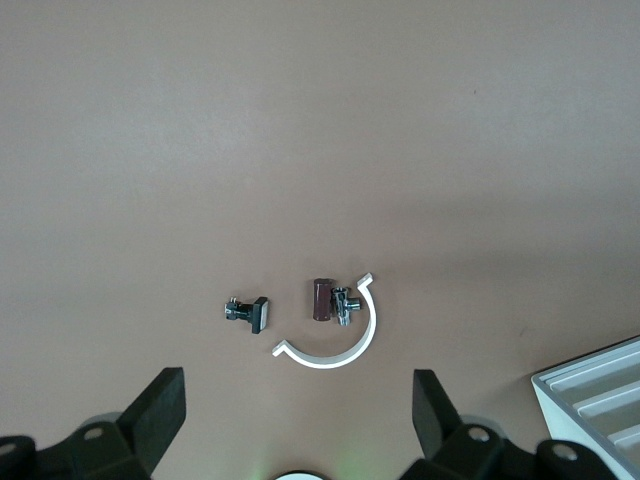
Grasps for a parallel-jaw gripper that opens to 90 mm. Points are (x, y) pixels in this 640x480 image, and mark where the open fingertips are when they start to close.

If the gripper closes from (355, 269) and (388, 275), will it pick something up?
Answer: No

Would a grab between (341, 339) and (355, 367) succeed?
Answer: Yes

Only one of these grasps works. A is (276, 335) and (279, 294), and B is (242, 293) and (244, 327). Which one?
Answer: B

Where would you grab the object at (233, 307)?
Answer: [[220, 311], [273, 316]]

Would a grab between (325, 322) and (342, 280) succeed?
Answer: Yes

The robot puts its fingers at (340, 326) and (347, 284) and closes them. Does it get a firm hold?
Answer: Yes

